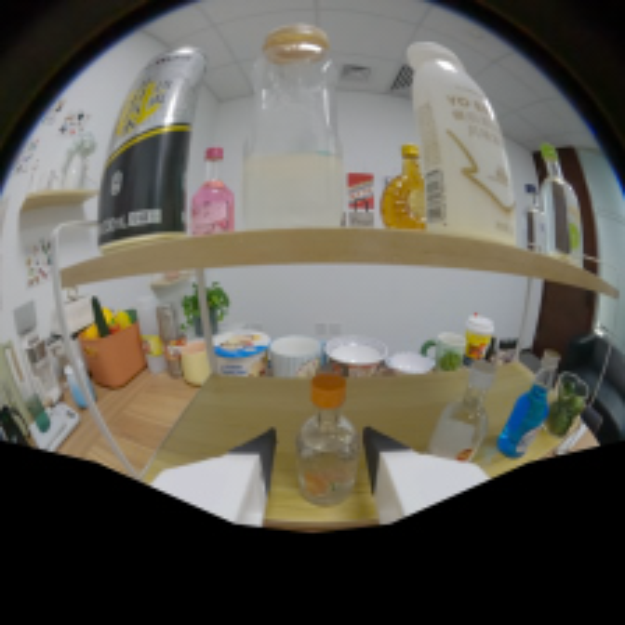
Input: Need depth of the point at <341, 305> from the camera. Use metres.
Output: 1.959
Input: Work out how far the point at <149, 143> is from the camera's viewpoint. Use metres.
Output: 0.072
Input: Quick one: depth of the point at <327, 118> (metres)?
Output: 0.076
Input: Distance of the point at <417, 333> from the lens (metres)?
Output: 2.009
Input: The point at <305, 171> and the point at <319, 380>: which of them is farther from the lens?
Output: point at <319, 380>
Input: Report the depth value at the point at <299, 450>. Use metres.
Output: 0.124
